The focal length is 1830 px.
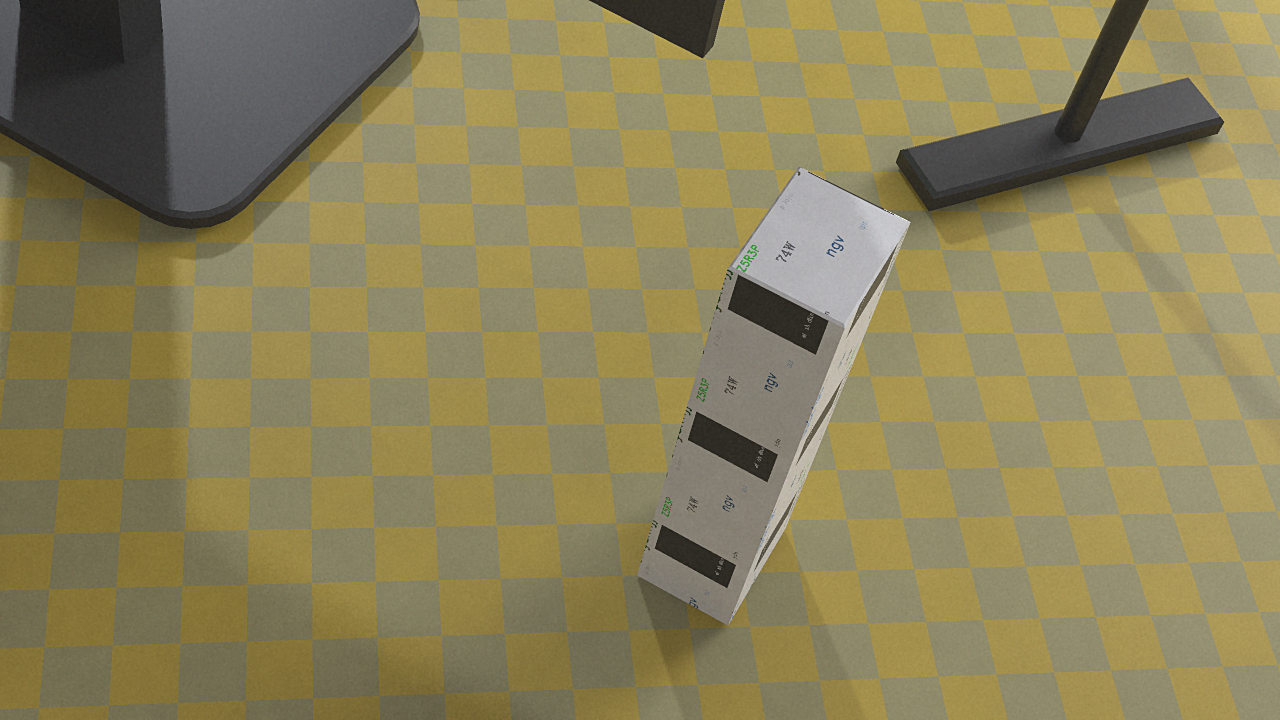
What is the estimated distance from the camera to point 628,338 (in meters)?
0.73

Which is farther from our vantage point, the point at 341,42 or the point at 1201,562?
the point at 341,42

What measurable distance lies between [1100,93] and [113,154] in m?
0.42

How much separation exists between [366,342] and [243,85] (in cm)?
13.6

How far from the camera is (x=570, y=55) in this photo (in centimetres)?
82.4

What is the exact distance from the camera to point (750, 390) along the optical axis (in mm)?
561

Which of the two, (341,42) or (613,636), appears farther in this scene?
(341,42)

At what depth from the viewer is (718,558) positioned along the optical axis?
2.080 feet

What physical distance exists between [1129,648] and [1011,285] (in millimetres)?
172

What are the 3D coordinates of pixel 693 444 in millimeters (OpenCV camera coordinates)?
(17, 27, 595)

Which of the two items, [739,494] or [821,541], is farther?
[821,541]

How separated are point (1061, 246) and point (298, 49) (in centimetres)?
34.1

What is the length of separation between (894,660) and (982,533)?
0.228 ft

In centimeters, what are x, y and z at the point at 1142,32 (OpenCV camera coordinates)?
(24.5, -15.9, 89.3)

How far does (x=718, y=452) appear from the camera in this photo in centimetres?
59.1

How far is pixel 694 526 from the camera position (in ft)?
2.06

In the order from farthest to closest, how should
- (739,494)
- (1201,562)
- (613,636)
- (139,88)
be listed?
(139,88) > (1201,562) > (613,636) > (739,494)

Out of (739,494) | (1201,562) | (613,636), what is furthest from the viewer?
(1201,562)

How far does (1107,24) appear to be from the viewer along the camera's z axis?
2.529 feet

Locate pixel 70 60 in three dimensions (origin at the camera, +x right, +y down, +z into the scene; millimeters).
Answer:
(-237, -125, 764)

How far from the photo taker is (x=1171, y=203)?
825 mm

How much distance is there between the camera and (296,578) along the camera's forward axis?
64.7 centimetres

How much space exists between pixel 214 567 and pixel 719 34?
0.35 metres
